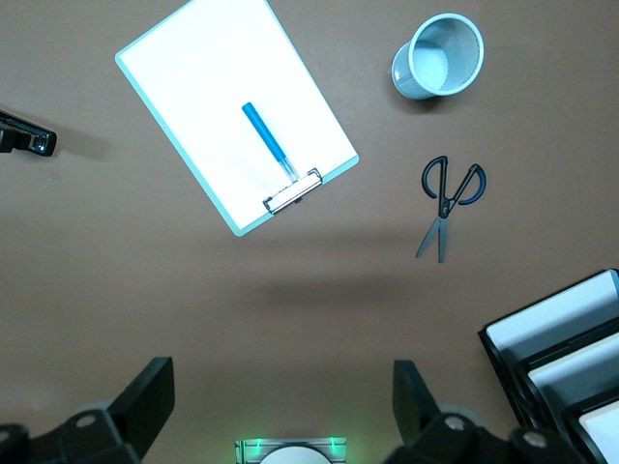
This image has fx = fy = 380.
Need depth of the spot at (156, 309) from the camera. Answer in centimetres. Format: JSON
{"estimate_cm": 60.0}
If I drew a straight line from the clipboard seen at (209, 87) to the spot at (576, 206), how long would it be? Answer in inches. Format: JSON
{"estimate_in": 23.0}
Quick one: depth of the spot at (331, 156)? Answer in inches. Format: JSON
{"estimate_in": 21.8}
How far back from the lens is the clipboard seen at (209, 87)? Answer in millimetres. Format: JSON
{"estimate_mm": 531}
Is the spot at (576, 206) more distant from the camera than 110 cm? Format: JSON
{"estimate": false}
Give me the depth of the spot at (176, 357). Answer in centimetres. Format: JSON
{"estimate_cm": 61.8}
